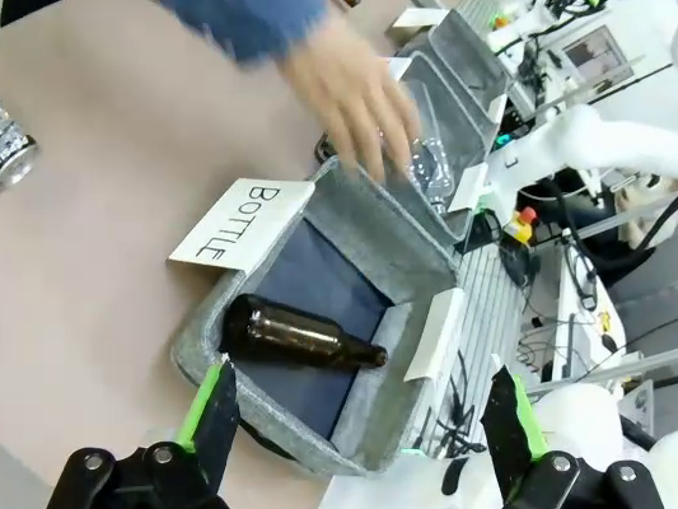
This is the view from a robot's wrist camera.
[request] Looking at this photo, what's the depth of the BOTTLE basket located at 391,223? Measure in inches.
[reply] about 21.4 inches
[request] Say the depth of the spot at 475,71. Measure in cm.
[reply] about 103.4 centimeters
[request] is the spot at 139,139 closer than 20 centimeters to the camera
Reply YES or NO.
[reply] NO
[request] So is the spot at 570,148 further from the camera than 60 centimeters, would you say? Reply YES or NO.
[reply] YES
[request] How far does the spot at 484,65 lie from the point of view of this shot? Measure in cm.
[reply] about 101.3 centimeters
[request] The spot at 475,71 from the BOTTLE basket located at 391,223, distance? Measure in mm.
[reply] about 692 millimeters
